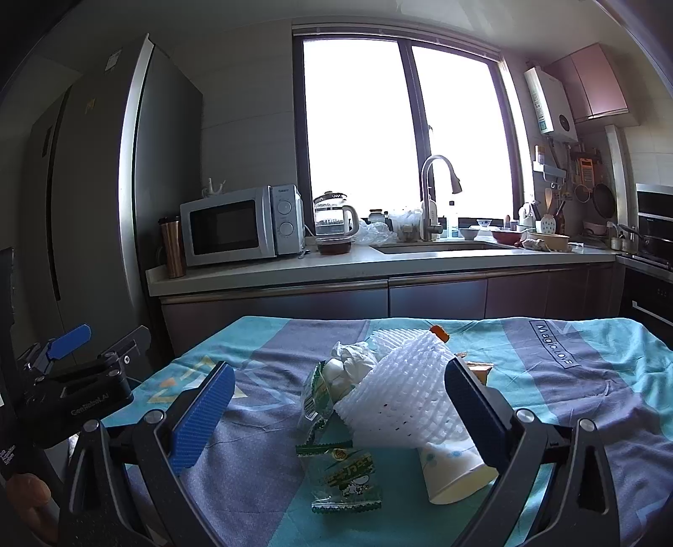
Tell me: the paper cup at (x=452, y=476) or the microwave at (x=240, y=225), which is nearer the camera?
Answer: the paper cup
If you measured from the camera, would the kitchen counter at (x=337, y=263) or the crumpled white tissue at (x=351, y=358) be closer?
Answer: the crumpled white tissue
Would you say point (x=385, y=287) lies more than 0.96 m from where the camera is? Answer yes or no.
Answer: no
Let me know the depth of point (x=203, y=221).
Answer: 0.830 m
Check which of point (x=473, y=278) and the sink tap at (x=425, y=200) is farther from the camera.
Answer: the sink tap at (x=425, y=200)
